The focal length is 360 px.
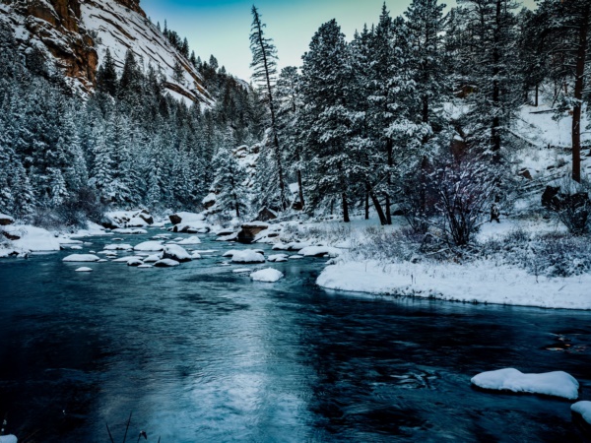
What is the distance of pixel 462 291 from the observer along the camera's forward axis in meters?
12.1

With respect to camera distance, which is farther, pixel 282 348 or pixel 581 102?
pixel 581 102

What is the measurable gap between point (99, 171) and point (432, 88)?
45.9m

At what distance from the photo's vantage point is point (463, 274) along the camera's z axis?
13.2 m

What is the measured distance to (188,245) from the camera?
27.5 meters

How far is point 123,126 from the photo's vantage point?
59622 millimetres

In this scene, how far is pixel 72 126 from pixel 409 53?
1742 inches

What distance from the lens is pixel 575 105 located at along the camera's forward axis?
1871 cm

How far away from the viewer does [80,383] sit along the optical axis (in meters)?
6.35

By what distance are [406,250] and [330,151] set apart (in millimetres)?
12307

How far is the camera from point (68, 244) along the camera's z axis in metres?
26.6

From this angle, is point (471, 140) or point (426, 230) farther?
point (471, 140)

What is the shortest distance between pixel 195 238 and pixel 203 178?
122ft

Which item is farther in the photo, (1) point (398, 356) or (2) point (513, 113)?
(2) point (513, 113)

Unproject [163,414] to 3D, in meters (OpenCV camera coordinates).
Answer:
(-2.04, 2.97, 5.43)

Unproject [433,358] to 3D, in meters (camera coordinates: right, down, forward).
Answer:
(2.75, 2.76, 7.61)

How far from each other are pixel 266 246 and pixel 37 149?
33982mm

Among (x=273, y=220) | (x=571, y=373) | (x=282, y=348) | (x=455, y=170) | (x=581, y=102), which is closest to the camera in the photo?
(x=571, y=373)

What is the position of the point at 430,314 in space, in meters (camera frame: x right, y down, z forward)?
(3.79, 2.63, 10.70)

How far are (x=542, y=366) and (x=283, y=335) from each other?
17.3 ft

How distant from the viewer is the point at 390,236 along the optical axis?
1829 centimetres

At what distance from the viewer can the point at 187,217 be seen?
50.7 metres

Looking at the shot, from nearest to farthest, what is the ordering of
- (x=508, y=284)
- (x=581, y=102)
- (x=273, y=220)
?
(x=508, y=284) → (x=581, y=102) → (x=273, y=220)
